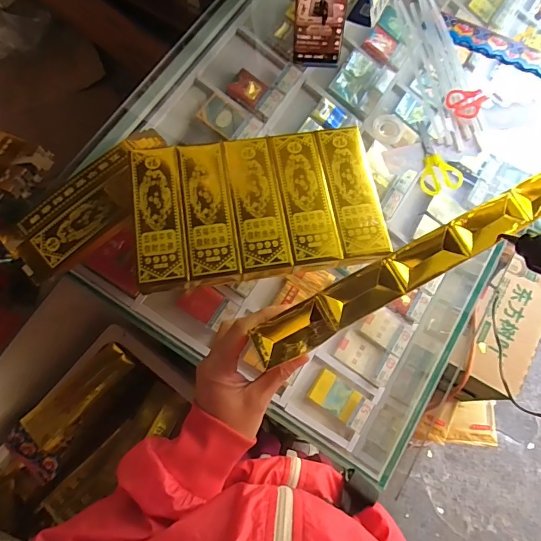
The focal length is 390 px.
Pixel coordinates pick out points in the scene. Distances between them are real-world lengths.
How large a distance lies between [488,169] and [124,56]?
1.606 metres

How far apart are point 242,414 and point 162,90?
1.763ft

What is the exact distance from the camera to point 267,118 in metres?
0.677

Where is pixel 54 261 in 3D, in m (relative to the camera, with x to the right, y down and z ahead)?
(-0.295, -0.013, 0.539)

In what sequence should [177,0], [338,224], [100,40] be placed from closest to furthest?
[338,224] < [177,0] < [100,40]

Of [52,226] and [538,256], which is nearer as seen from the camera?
[538,256]

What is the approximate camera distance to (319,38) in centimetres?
60.5

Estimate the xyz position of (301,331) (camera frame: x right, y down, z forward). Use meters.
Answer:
(0.026, 0.050, 0.322)

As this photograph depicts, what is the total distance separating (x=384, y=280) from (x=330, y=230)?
0.629ft

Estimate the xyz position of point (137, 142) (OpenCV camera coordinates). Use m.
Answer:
(-0.200, -0.193, 0.592)

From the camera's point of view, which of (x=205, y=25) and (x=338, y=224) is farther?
(x=205, y=25)

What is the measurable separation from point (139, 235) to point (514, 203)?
410 millimetres

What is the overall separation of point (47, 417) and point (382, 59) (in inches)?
39.74

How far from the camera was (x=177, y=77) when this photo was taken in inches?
25.59

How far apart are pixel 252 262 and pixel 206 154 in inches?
6.81

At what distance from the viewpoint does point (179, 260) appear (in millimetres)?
493

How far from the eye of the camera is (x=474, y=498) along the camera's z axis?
3.891ft

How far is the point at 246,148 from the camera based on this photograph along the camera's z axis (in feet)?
1.801

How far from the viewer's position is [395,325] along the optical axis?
691 mm

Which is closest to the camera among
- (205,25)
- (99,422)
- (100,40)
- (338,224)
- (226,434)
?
(226,434)

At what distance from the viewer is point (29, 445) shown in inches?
33.78

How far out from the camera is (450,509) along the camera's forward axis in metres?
1.163
